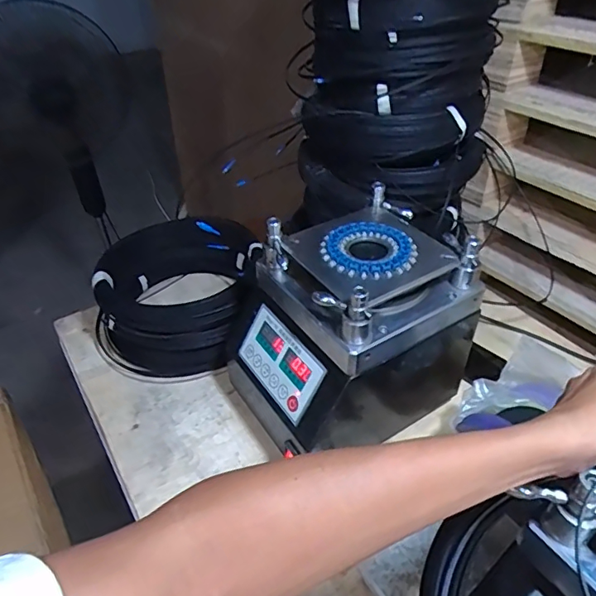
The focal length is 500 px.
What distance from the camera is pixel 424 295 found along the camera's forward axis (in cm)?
61.2

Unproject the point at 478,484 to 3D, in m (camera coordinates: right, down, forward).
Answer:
(0.115, 0.120, 0.317)

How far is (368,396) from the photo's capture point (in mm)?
750

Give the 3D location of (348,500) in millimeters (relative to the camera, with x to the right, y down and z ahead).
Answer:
(30, 120, 293)

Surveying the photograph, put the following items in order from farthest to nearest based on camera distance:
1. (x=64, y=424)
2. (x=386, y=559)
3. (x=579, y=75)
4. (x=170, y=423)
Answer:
1. (x=64, y=424)
2. (x=579, y=75)
3. (x=170, y=423)
4. (x=386, y=559)

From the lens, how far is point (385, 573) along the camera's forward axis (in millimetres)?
578

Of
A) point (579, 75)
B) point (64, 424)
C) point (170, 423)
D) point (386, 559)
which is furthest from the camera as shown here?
point (64, 424)

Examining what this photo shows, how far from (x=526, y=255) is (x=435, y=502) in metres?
0.979

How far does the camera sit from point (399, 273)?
0.591 metres

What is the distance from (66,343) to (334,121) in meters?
0.629

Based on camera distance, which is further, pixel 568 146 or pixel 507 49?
pixel 568 146

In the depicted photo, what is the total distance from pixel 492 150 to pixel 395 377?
54.5 centimetres

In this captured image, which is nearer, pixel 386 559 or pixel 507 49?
pixel 386 559

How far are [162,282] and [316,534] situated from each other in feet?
2.687

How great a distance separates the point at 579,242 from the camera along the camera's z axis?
96.1 cm

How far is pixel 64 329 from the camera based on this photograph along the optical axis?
0.933 meters

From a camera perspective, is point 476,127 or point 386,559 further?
point 476,127

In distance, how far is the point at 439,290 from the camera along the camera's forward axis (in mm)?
622

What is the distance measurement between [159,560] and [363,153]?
739 millimetres

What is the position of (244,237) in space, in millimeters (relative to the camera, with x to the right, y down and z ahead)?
(-107, -122, 995)

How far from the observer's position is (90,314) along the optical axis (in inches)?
37.04

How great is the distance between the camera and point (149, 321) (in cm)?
77.3

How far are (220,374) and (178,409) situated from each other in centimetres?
9.5
